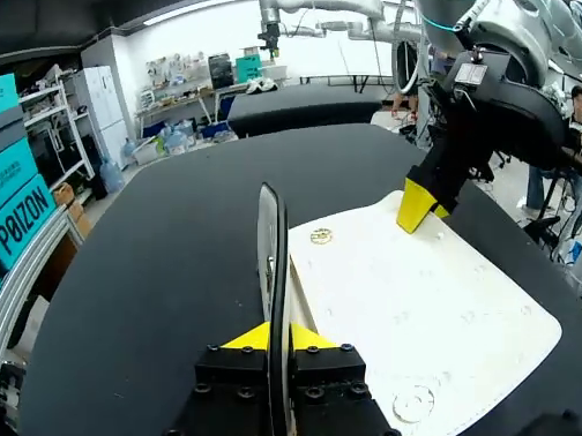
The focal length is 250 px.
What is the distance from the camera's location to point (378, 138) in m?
0.528

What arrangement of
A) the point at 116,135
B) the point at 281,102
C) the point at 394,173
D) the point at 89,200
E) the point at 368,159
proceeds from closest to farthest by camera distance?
the point at 394,173 → the point at 368,159 → the point at 281,102 → the point at 89,200 → the point at 116,135

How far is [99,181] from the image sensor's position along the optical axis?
269.6 centimetres

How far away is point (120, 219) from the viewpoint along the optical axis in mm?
372

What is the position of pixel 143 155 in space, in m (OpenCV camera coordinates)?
(-2.412, -1.097, 3.436)

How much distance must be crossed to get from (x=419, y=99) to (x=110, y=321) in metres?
2.186

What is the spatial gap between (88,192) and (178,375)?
12.583 ft

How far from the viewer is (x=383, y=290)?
0.145m

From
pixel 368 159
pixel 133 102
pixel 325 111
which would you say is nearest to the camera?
pixel 368 159

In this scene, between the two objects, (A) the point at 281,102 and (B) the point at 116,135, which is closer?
(A) the point at 281,102

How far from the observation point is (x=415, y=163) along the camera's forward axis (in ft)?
1.340

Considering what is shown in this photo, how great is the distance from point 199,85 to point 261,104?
4.013 metres

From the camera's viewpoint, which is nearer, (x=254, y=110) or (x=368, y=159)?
(x=368, y=159)

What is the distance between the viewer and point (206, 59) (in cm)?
393.2

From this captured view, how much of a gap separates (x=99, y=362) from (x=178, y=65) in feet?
17.708

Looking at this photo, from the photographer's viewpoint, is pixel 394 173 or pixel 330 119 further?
pixel 330 119

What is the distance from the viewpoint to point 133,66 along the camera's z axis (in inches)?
140.91

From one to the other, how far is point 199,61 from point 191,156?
476.1 cm

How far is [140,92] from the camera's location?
12.634ft

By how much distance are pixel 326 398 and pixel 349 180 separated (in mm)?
339

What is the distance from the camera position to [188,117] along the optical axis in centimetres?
416.1

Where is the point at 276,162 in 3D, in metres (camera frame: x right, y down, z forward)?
(-0.027, -0.108, 0.463)

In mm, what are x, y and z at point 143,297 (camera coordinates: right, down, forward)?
(-159, 83, 219)
